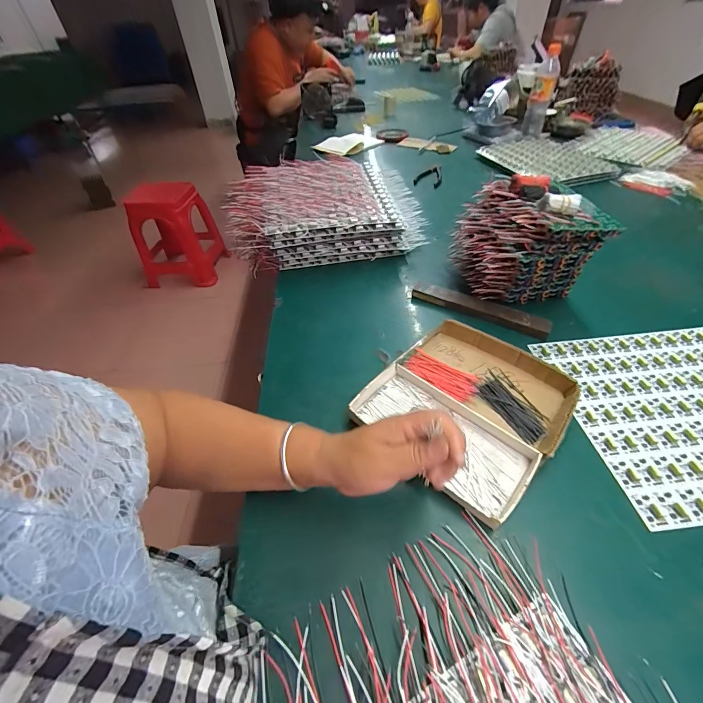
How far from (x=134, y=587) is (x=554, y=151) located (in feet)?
3.985

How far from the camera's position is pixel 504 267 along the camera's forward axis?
48.0 centimetres

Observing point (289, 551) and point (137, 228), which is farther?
point (137, 228)

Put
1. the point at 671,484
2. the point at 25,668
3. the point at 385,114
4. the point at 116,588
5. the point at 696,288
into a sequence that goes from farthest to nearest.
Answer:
the point at 385,114 > the point at 696,288 > the point at 671,484 > the point at 116,588 > the point at 25,668

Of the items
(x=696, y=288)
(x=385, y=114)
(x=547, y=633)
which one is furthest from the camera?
(x=385, y=114)

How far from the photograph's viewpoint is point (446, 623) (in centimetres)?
26.6

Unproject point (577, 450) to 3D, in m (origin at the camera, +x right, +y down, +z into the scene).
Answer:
(0.241, 0.106, 0.362)

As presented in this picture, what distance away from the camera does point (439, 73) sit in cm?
222.7

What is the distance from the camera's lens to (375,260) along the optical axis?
63.9cm

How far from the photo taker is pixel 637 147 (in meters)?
0.935

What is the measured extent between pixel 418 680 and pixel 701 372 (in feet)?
1.552

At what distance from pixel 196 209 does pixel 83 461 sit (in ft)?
5.965

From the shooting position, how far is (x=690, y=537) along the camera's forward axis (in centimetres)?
30.1

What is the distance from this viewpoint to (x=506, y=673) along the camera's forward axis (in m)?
0.244

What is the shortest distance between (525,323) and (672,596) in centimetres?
31.8

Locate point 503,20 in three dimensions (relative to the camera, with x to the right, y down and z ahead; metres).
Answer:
(0.888, -1.937, 1.982)

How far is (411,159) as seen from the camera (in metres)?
1.067

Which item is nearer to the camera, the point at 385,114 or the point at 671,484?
the point at 671,484

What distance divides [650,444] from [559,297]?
25.0 centimetres

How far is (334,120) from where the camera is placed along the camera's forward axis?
4.194 ft

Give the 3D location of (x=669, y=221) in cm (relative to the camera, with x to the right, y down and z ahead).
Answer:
(64.0, -26.1, 68.2)

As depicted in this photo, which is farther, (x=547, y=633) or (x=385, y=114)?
(x=385, y=114)

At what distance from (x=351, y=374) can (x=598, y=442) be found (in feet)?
0.951
